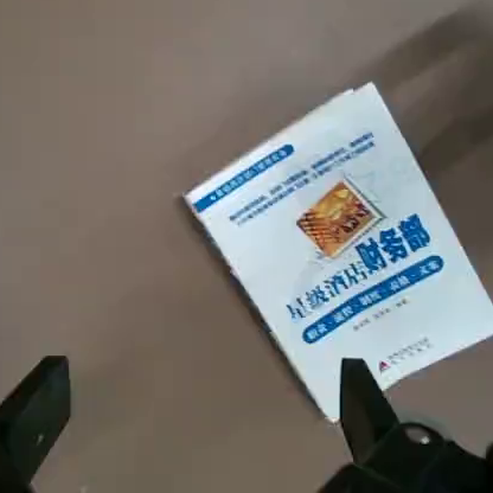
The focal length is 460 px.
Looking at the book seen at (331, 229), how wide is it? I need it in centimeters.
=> roughly 18.6 cm
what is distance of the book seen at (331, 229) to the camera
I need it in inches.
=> roughly 14.8 in
